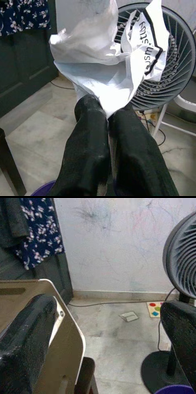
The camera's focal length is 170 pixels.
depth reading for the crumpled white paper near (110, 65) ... 3.9 inches
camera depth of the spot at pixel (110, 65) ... 3.9 inches
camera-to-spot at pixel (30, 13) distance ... 39.0 inches
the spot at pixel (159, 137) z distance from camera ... 42.1 inches
